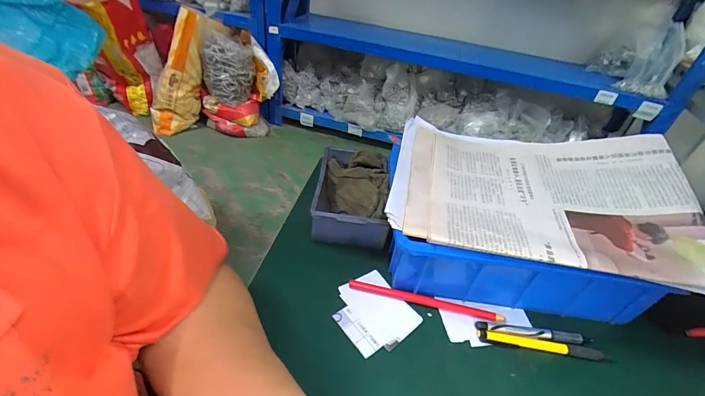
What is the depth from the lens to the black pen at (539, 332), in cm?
36.0
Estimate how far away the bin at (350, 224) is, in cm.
46.1
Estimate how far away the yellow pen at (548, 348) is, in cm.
35.1
